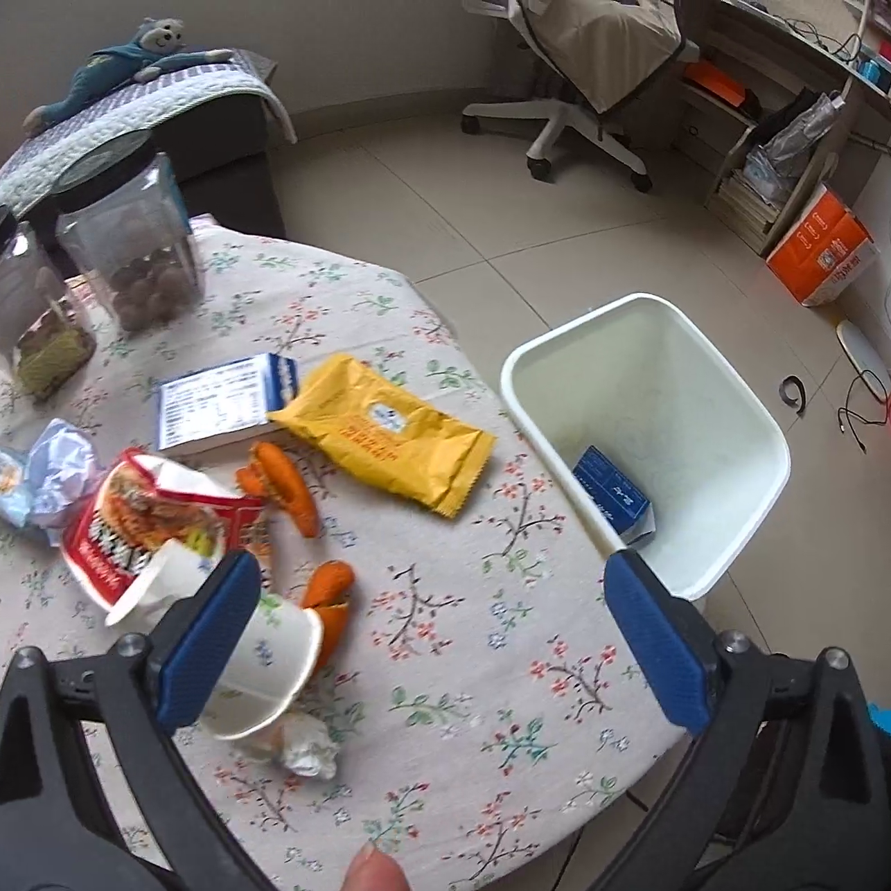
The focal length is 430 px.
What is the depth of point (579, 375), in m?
0.395
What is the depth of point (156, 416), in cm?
27.3
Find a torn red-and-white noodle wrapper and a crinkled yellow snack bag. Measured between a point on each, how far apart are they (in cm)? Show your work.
Torn red-and-white noodle wrapper: pixel (159, 527), depth ≈ 17.9 cm
Crinkled yellow snack bag: pixel (394, 434), depth ≈ 26.9 cm
Offset in the image plane ≈ 12.3 cm
Depth offset = 26.9 - 17.9 = 9.0 cm
Distance = √(offset in the image plane² + depth offset²) = √(12.3² + 9.0²) = 15.2 cm
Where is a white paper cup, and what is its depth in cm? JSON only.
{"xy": [273, 666], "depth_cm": 15.4}
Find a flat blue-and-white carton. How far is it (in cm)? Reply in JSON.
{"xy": [221, 409], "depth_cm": 25.9}
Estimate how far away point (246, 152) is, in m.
0.483
